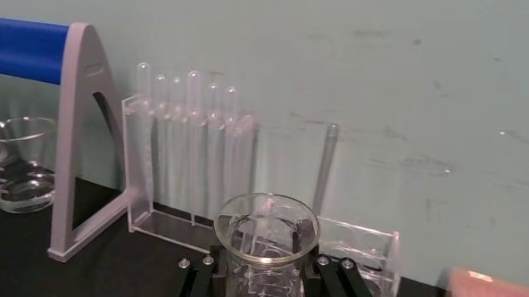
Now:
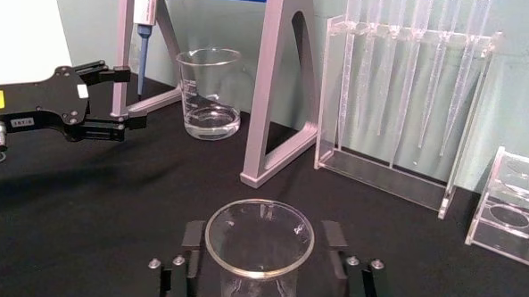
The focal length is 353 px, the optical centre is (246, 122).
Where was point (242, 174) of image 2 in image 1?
[49, 250]
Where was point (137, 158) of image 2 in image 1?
out of view
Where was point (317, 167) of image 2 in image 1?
[131, 230]
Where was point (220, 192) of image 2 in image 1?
[22, 273]
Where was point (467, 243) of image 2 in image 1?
hidden
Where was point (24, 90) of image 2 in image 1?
out of view
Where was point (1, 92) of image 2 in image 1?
out of view
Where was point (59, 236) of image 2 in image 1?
out of view
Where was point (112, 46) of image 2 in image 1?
out of view
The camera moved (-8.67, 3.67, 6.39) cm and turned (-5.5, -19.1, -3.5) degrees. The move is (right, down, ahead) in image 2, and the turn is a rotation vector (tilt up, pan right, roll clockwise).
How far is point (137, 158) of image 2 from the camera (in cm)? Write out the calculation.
Same point in image 1: out of view, so can't triangulate
Depth ≈ 46.9 cm
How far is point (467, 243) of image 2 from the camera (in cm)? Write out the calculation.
Same point in image 1: hidden, so can't triangulate
Depth ≈ 32.7 cm
